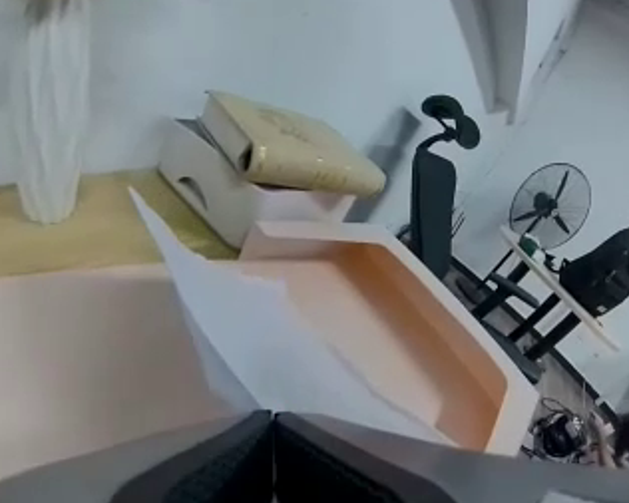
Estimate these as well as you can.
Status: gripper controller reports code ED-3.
Operator: what depth is the spot at (420, 350) at
Report lengths in feet.
Robot: The range from the camera to the spot at (420, 350) is 1.2 ft.
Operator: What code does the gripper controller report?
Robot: The gripper controller reports code ED-3.
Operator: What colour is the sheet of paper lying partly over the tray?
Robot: White
Operator: What distance separates the tray near (32, 358) from the spot at (534, 233)? Report lengths in feet.
Robot: The spot at (534, 233) lies at a distance from the tray near (32, 358) of about 10.0 ft.
Operator: Does the spot at (510, 217) lie farther from the camera than the tray near (32, 358)? Reply YES or NO.
Robot: YES
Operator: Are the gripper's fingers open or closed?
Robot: Closed
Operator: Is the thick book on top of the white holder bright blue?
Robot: No, it's yellowish beige.
